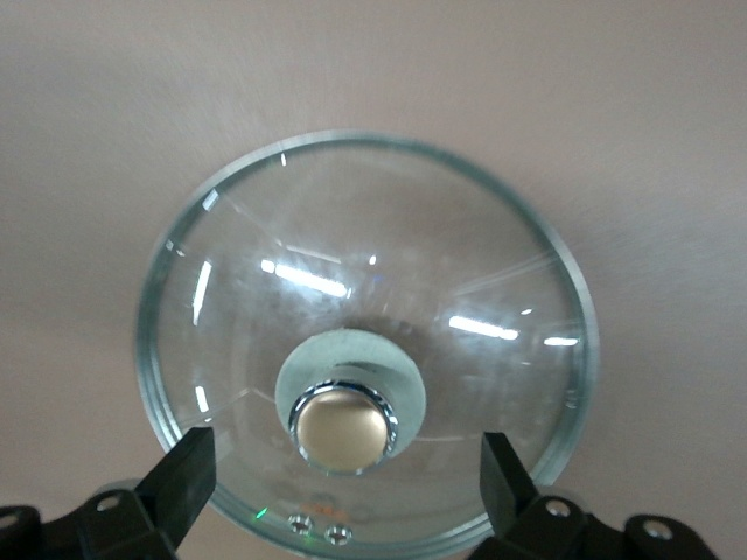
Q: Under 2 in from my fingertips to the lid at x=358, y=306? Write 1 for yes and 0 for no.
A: 0
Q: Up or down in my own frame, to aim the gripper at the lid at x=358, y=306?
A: up
